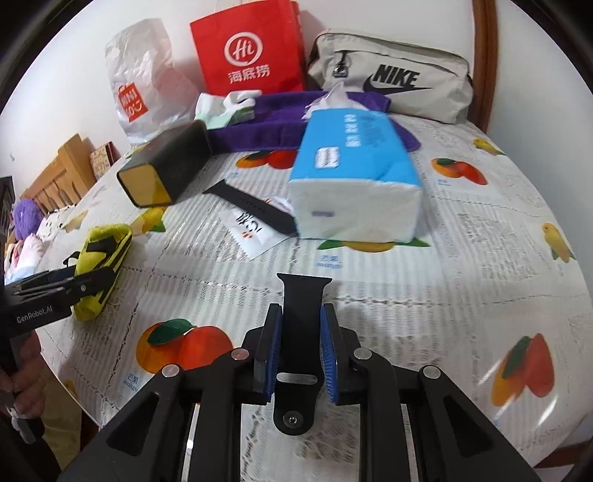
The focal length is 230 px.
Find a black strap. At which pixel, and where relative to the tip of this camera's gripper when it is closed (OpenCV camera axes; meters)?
[300, 315], offset (-0.002, -0.001, -0.007)

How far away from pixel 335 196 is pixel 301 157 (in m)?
0.041

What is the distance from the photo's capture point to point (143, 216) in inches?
9.10

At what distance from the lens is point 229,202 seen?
216mm

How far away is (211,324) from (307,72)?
0.529 meters

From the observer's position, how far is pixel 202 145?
268 millimetres

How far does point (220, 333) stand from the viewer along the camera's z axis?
0.134 meters

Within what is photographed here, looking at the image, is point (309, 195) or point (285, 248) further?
point (285, 248)

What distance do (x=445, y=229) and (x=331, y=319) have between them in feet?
0.460

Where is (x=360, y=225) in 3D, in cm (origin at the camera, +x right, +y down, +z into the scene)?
(4.2, -1.9, 15.7)

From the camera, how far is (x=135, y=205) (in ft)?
0.799

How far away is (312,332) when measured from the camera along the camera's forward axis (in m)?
0.117

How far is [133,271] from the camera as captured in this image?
0.572ft

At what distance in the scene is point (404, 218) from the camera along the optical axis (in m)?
0.145

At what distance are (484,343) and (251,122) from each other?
0.449 meters

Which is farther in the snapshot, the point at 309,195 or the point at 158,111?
the point at 158,111

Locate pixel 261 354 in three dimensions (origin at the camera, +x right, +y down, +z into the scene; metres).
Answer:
(-0.015, 0.037, 0.075)
